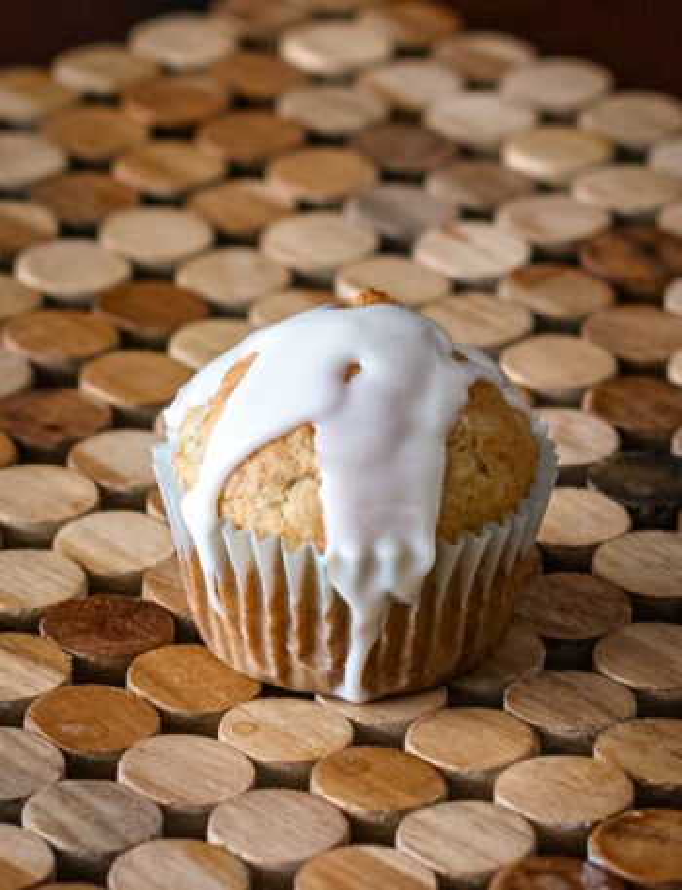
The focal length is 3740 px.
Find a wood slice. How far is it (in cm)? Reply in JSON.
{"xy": [277, 832], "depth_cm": 60.2}
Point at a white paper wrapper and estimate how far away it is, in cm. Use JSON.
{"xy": [338, 635], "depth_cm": 63.0}
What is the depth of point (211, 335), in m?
0.735
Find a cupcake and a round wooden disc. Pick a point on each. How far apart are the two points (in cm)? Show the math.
Cupcake: pixel (353, 499), depth: about 61.7 cm
Round wooden disc: pixel (90, 822), depth: about 60.2 cm
Gap in the image plane: about 6.7 cm
Depth gap = 61.7 - 60.2 = 1.5 cm
Total distance = sqrt(gap in the image plane^2 + depth gap^2) = sqrt(6.7^2 + 1.5^2) = 6.9 cm
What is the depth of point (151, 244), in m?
0.769
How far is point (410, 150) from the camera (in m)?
0.814
